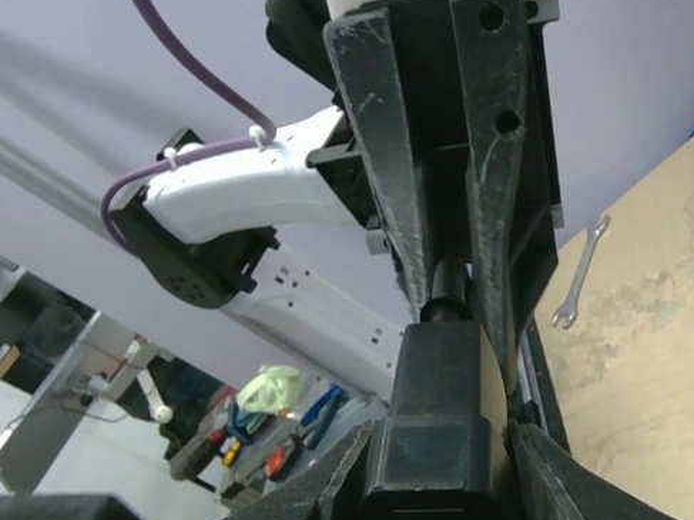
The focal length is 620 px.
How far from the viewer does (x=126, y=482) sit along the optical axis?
8.425 feet

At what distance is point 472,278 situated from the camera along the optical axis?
17.9 cm

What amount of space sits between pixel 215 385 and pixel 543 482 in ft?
5.336

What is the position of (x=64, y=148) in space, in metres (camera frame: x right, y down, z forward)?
(-0.369, -0.148, 0.900)

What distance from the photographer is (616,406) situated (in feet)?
1.876

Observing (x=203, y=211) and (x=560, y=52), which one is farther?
(x=560, y=52)

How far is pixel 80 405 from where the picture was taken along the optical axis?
1.368 meters

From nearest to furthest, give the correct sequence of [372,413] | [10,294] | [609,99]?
[609,99] < [372,413] < [10,294]

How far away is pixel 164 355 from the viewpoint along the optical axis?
1280 millimetres

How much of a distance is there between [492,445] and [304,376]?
1085mm

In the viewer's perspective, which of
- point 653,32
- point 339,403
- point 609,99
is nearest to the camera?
point 653,32

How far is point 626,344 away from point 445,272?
51.9 centimetres

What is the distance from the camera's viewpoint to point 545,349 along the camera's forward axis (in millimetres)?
720

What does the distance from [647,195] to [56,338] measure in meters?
1.148

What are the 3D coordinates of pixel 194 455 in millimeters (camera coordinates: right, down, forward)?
(-395, 518, 1714)

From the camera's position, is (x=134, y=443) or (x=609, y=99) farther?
(x=134, y=443)

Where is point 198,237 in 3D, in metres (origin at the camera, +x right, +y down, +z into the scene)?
(-0.110, -0.017, 0.498)

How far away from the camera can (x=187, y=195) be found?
46.0 cm

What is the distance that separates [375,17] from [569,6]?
59.0 centimetres

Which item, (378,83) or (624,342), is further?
(624,342)

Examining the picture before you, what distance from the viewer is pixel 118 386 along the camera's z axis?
1420mm

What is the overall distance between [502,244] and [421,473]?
0.323 ft

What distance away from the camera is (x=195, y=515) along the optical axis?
2669 millimetres
